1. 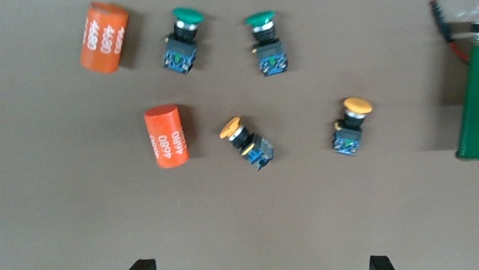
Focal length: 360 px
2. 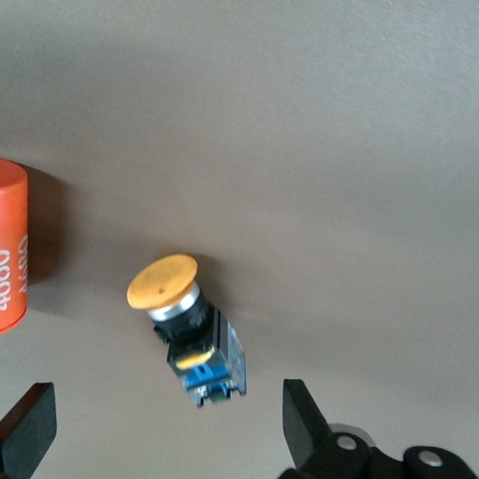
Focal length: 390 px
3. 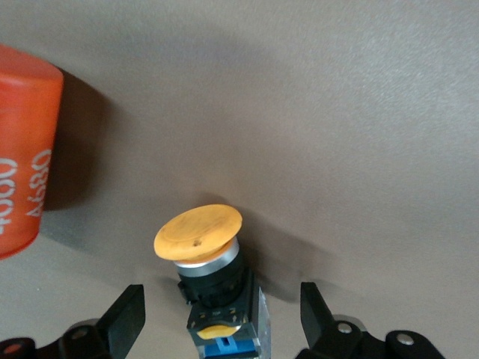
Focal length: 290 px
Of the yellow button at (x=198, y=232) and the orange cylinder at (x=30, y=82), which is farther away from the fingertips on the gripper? The orange cylinder.
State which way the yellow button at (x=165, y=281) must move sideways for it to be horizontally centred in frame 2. Right.
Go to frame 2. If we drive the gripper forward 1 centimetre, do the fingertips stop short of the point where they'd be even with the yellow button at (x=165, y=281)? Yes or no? Yes.
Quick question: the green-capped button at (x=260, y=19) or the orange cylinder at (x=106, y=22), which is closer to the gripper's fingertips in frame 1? The green-capped button.
